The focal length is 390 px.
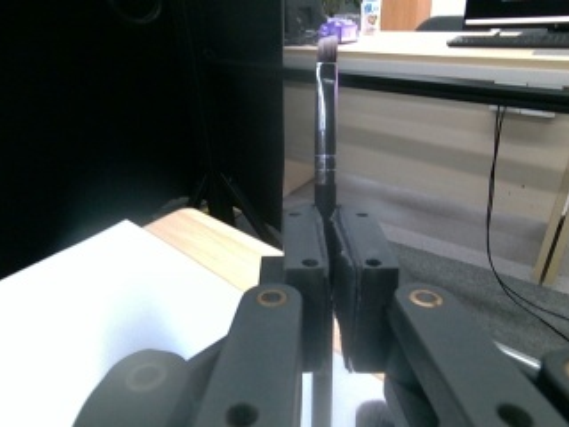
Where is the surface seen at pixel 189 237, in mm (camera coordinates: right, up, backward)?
(-136, -35, -557)

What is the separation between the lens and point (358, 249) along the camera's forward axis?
0.082 meters

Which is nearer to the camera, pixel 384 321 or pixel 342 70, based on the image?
pixel 384 321

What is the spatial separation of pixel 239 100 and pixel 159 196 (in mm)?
466

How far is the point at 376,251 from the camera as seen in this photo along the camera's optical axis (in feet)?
0.266

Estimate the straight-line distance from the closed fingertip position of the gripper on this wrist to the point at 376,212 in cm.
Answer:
172.3

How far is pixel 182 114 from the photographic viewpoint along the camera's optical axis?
1.448 meters

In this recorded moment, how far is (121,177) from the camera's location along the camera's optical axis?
1309mm

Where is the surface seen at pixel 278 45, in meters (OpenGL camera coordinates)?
(-0.019, 0.510, -1.169)

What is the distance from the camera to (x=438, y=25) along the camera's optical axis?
6.000ft

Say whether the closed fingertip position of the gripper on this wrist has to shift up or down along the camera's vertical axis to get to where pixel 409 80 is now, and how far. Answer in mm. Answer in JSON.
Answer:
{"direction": "up", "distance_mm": 316}

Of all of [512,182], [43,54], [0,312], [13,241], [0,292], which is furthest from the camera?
[512,182]

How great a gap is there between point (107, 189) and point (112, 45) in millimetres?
449

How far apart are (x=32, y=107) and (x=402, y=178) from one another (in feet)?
3.985

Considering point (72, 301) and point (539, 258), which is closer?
point (72, 301)

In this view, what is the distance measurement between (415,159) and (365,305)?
1404 mm

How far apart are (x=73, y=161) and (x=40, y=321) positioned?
909 mm

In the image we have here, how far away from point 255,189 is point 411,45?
774 millimetres

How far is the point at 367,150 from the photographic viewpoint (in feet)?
4.942

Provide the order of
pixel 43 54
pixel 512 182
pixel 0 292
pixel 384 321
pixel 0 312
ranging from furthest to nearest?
pixel 512 182 > pixel 43 54 > pixel 0 292 > pixel 0 312 > pixel 384 321

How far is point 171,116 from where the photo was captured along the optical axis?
1.413m

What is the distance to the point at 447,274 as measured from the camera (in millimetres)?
1437

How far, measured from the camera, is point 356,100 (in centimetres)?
144.5

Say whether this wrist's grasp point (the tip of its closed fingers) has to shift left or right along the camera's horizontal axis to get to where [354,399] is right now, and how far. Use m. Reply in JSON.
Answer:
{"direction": "right", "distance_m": 0.044}

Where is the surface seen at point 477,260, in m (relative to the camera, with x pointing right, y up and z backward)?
(0.739, -0.181, -1.464)

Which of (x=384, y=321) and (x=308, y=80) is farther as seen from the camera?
(x=308, y=80)

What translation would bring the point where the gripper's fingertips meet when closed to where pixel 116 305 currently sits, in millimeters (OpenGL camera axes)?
(-190, -91, -302)
